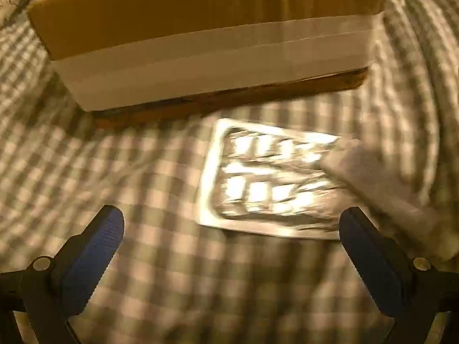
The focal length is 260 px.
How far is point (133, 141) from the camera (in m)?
0.192
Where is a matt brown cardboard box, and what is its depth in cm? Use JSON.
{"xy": [216, 13], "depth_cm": 12.4}
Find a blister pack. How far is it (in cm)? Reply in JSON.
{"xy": [271, 179], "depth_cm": 14.6}
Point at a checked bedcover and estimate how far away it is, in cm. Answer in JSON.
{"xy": [199, 302], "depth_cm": 11.4}
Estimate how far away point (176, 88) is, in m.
0.163
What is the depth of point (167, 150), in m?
0.159
